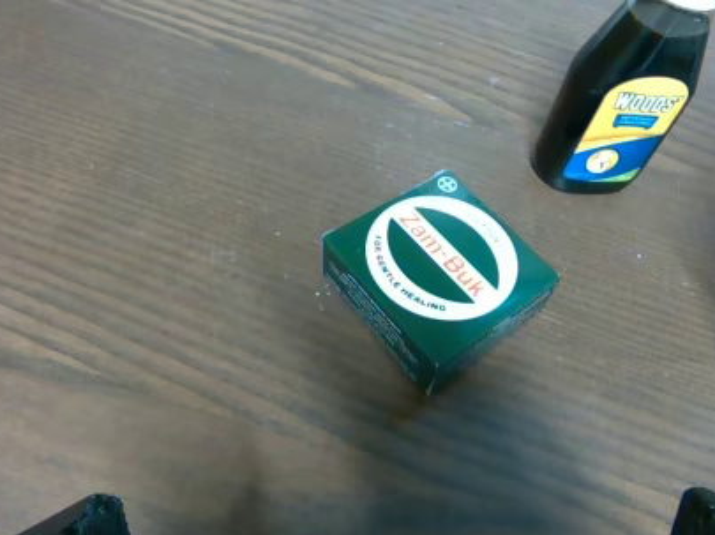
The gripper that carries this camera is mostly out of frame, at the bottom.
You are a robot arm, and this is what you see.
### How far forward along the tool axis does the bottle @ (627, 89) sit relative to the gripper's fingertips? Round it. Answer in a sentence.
To be level with the bottle @ (627, 89), the gripper must still advance 7 in.

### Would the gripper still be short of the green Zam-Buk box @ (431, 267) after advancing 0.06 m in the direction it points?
Yes.

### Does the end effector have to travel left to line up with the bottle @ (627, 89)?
No.

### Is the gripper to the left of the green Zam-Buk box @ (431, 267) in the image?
Yes.

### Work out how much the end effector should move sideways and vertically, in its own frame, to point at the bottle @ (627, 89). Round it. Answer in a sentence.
Move the gripper 4 in to the right and 2 in up.

